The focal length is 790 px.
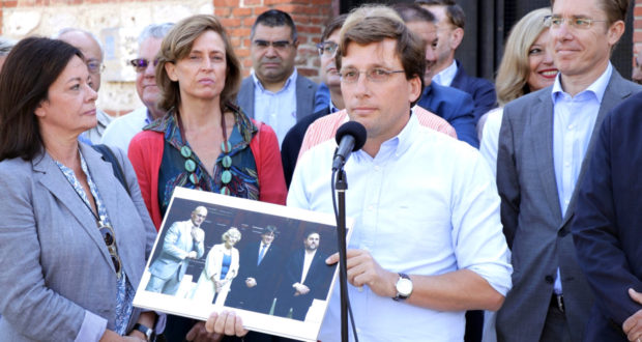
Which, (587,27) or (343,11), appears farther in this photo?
(343,11)

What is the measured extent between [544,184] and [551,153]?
0.16m

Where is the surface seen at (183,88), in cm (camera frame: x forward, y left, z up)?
(421, 73, 44)

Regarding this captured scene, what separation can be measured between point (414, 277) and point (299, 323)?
462 mm

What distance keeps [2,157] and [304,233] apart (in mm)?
1317

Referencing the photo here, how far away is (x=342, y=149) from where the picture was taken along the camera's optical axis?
2.57m

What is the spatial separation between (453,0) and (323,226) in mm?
4135

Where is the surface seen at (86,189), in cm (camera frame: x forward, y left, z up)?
(346, 103, -8)

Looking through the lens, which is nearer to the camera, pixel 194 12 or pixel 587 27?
pixel 587 27

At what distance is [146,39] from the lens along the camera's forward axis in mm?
5605

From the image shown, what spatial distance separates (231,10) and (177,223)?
5318 millimetres

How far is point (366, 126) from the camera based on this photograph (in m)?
3.12

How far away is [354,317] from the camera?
3.05m

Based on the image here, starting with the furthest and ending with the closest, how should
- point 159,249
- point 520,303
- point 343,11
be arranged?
point 343,11 > point 520,303 > point 159,249

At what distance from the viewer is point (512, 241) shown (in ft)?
12.9

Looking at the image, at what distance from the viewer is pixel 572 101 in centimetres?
390

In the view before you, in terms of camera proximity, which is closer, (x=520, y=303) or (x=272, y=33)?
(x=520, y=303)

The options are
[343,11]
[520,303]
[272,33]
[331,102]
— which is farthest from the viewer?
[343,11]

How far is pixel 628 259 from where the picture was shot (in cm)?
327

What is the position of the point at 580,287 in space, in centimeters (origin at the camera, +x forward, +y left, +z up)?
(363, -119, -54)

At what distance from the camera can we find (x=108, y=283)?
3.29 meters

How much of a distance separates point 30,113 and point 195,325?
1.21m

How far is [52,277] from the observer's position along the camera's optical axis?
3.17 meters
